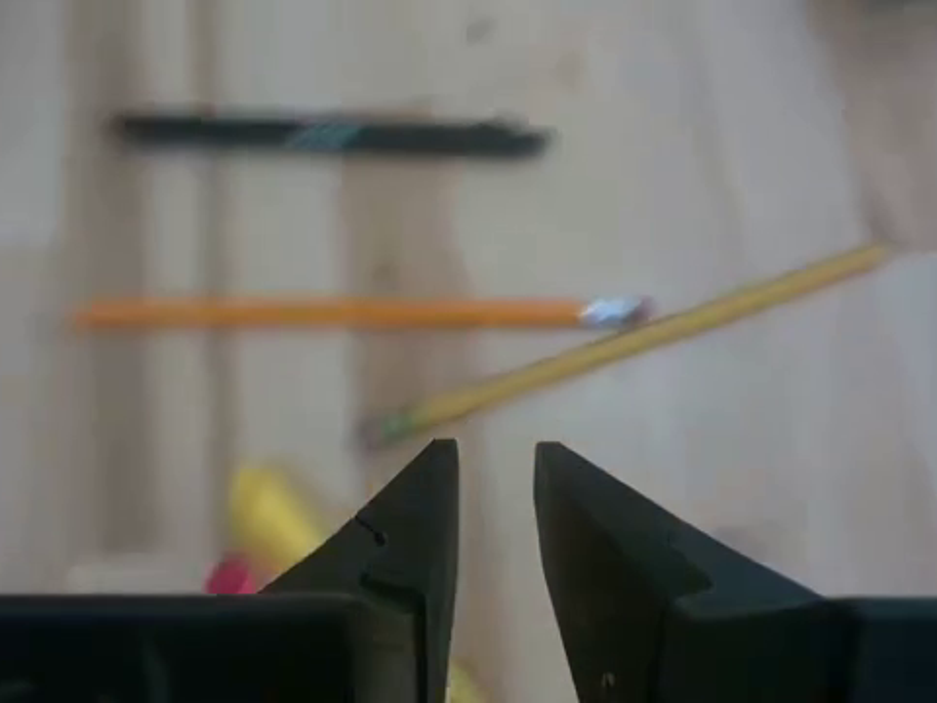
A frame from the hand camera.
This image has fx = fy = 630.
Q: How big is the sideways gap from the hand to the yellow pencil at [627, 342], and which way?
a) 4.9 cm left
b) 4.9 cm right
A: b) 4.9 cm right
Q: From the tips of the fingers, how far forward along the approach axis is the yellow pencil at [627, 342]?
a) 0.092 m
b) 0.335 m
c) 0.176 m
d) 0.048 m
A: a) 0.092 m
